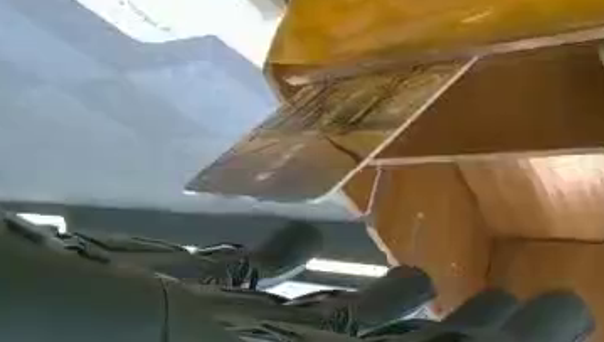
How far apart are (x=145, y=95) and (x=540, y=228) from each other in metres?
2.475

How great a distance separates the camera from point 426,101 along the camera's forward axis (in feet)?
0.497

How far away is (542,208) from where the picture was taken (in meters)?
0.256

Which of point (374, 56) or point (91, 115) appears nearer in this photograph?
point (374, 56)

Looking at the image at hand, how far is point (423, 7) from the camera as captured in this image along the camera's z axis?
17.4 centimetres

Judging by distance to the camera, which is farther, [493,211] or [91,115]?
[91,115]

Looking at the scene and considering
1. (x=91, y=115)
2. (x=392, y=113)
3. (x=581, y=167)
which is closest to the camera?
(x=392, y=113)

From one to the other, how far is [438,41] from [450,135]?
35 mm

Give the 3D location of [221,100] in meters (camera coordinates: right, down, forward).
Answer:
(-0.259, -0.239, 2.480)

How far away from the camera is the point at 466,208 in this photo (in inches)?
10.64

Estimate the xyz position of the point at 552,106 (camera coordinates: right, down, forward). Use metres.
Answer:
(0.062, -0.016, 0.174)

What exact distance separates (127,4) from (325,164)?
6.43 inches

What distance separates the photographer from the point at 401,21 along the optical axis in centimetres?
17.8

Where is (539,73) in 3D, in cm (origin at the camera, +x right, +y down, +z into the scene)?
(6.2, -2.6, 18.4)

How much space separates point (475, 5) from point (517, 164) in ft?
0.326

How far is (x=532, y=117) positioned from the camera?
17.6cm

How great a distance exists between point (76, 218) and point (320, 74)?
15.931 feet

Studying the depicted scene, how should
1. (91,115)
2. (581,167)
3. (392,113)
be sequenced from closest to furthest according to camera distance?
(392,113), (581,167), (91,115)

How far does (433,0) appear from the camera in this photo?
6.78 inches

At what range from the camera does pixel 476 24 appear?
0.520 feet

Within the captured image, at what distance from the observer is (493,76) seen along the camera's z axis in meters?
0.196
